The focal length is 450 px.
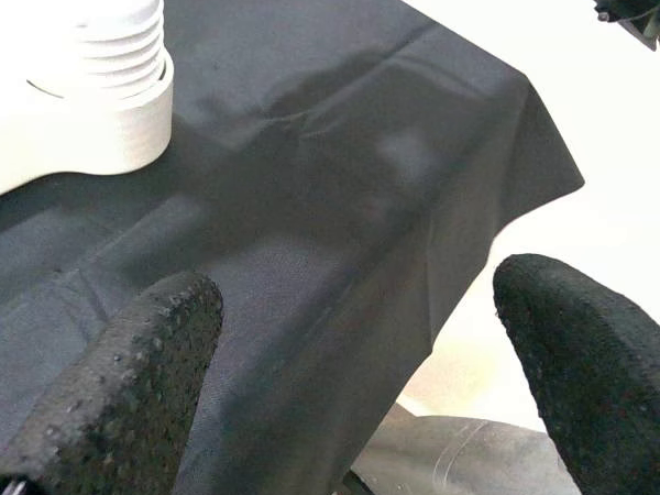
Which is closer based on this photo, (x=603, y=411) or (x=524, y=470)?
(x=603, y=411)

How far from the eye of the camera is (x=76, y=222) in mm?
184

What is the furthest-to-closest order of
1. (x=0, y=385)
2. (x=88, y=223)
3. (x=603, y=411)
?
(x=88, y=223)
(x=0, y=385)
(x=603, y=411)

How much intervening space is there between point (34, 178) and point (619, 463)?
0.721 feet

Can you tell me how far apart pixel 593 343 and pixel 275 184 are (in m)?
0.172

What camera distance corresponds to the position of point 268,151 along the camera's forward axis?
0.233m

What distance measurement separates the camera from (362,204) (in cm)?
23.0

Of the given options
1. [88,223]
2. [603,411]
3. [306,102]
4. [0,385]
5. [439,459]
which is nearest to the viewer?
[603,411]

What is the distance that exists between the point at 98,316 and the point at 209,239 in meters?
0.054

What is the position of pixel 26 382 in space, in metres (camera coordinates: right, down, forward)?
(-0.098, 0.044, 0.144)

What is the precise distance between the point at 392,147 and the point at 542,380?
195 mm

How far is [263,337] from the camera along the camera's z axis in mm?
174

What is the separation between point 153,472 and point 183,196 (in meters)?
0.153

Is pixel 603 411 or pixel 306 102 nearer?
pixel 603 411

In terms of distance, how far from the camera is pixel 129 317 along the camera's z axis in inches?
2.84

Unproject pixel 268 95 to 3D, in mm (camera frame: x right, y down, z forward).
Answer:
(-35, -88, 257)

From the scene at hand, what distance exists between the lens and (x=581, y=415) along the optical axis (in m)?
0.072

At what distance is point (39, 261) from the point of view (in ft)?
0.562

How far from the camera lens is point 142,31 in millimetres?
158

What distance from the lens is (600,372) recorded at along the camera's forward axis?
6.8cm

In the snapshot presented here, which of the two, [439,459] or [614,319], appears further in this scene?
[439,459]

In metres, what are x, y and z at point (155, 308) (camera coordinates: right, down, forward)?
(-0.029, 0.010, 0.075)

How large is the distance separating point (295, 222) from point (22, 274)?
11.1 centimetres
